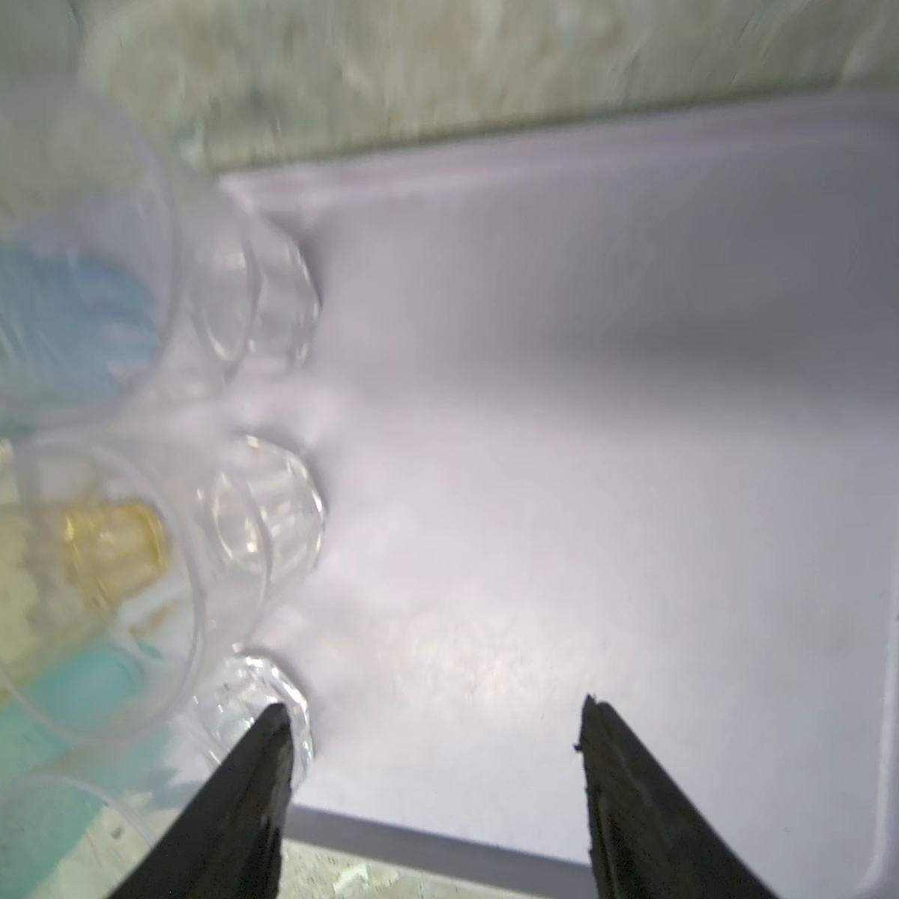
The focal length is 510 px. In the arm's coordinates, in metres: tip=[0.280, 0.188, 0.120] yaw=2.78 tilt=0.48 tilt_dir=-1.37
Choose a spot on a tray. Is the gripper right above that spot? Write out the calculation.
Tray: pixel (620, 407)
Where the gripper would land: (501, 557)
Gap right in the image ≈ 0.043 m
Gap up in the image ≈ 0.056 m
Image right, in the arm's axes = (cos(yaw), sin(yaw)) = (cos(2.78), sin(2.78)) = (-0.935, 0.354)
Image up, in the arm's axes = (-sin(yaw), cos(yaw)) = (-0.354, -0.935)
Move = gap right * image right + gap up * image up = 0.043 * (-0.935, 0.354) + 0.056 * (-0.354, -0.935) = (-0.060, -0.037) m
New position = tip + move = (0.280, 0.188) + (-0.060, -0.037) = (0.220, 0.151) m
Length of the move = sqrt((-0.060)^2 + (-0.037)^2) = 0.070 m
Lined up (within 0.02 m)? 0.070 >= 0.02, so no
